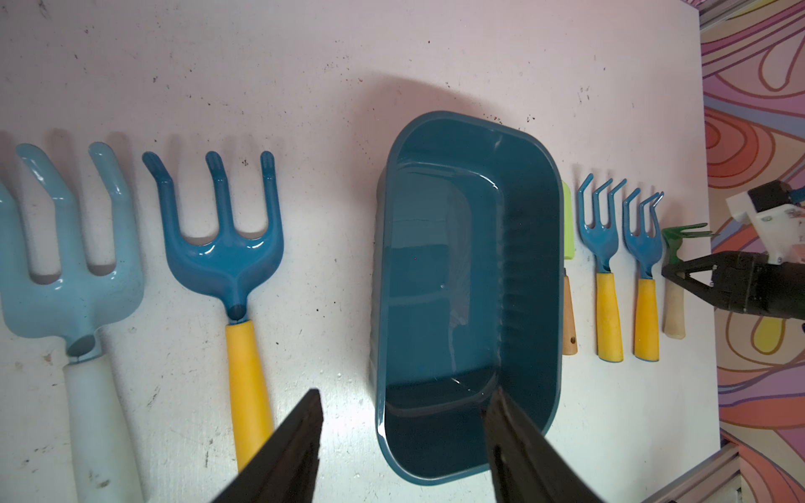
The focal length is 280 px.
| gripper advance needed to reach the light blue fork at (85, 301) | 2.9 inches. |
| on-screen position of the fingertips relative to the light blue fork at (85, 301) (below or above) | Below. |
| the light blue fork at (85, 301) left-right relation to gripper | Left. |
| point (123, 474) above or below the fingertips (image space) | Below. |
